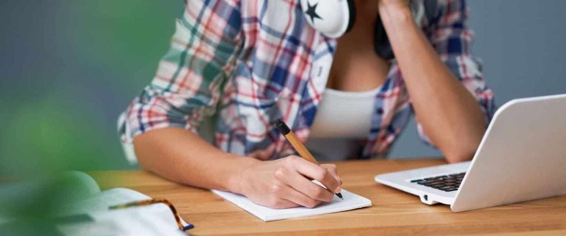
Question: I want to know how far the notepad is from the camera.
Answer: The range from the camera to the notepad is 1.16m.

Question: Depth order question: does the laptop keyboard come after the headphone ear cup at pixel (x=382, y=41) going away from the camera?
Answer: No

Question: What distance separates pixel (x=41, y=1) from the camera?
Answer: The scene depth at pixel (x=41, y=1) is 0.69m.

Question: depth of pixel (x=226, y=6)
Answer: The distance from the camera to pixel (x=226, y=6) is 1.50m.

Question: How far back from the lens is pixel (x=349, y=99)?
Answer: The camera sees pixel (x=349, y=99) at a depth of 1.61m.

Question: How far away from the viewer does pixel (x=461, y=21) sit?
Answer: The photo places pixel (x=461, y=21) at a depth of 1.73m.

